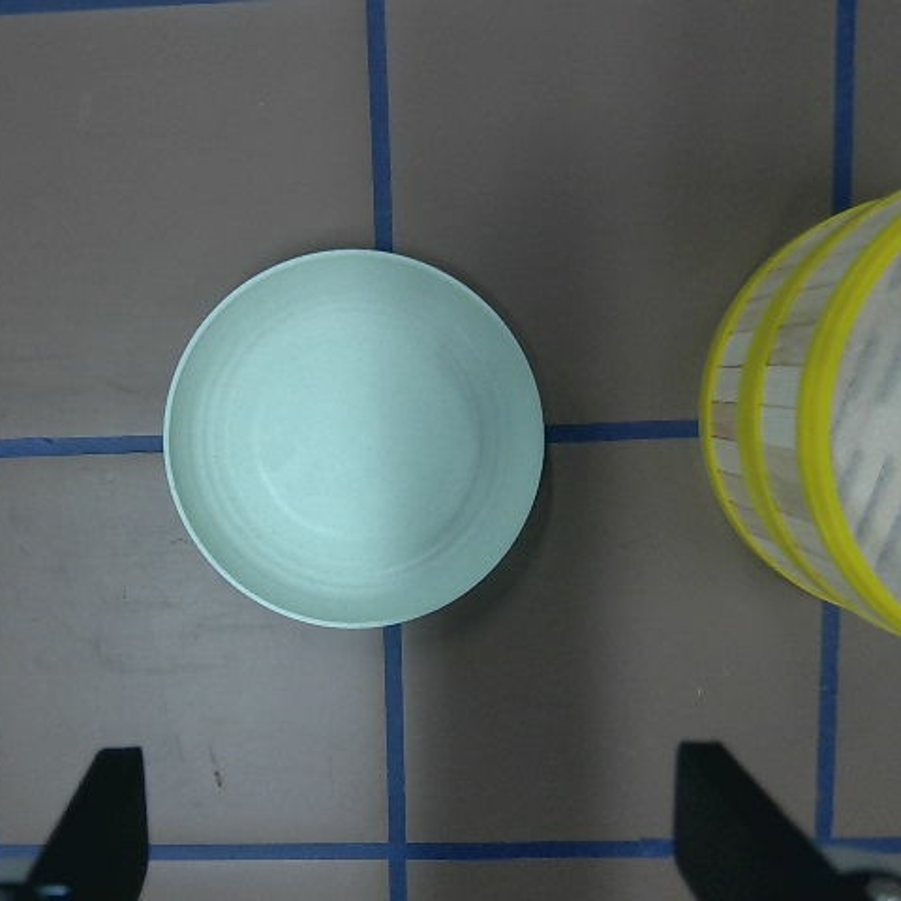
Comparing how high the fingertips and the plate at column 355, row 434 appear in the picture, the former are lower.
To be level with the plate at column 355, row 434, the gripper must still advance 32.5cm.
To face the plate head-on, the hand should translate 0.3cm to the left and 3.4cm up.
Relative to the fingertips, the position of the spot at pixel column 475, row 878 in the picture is lower.
